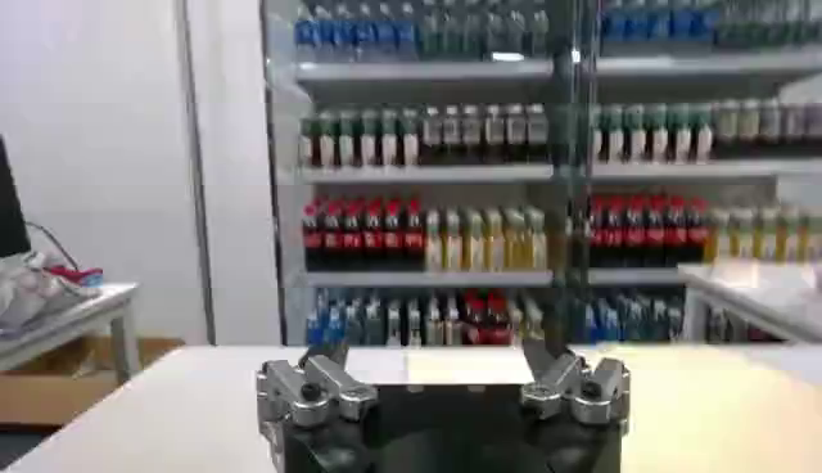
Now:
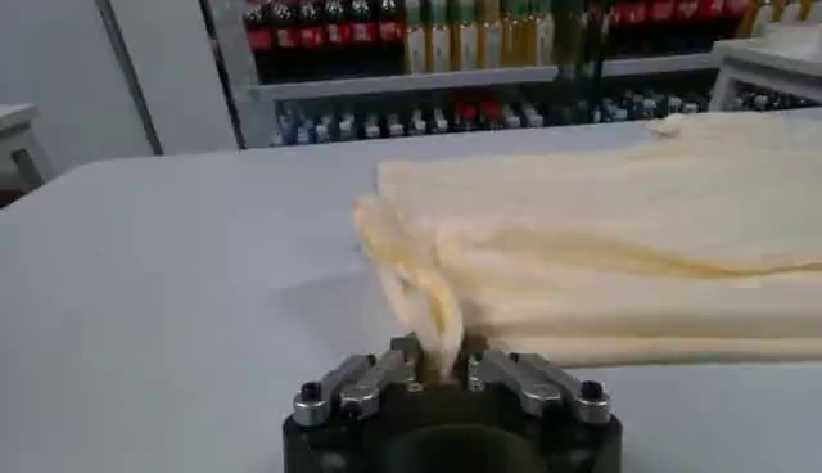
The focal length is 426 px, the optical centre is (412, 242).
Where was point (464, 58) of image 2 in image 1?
[473, 262]
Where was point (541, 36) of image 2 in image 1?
[536, 249]
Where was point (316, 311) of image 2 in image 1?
out of view
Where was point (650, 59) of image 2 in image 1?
[630, 272]
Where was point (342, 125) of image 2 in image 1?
[369, 309]
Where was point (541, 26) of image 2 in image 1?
[536, 242]
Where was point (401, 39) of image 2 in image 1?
[422, 246]
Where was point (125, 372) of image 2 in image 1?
out of view
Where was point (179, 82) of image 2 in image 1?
[240, 258]
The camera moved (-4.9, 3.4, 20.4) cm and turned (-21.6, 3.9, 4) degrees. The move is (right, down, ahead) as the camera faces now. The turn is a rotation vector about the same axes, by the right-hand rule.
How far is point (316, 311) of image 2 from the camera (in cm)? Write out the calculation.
Same point in image 1: out of view, so can't triangulate
Estimated depth ~ 26.1 cm
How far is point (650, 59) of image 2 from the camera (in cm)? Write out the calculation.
Same point in image 1: (630, 272)
Lens distortion: small
Without the rotation = (630, 272) rotated by (21.6, -3.9, -4) degrees = (600, 94)
Disparity in x = 600 - 650 = -50 px
Pixels from centre = 600 - 412 = 188 px
Depth = (focal length * move right - pixels from centre * move ahead) / disparity = (426 * (-4.9) - 188 * 20.4) / (-50) = (-2087.4 - 3835.2) / (-50) = -5922.6 / (-50) = 118.5 cm
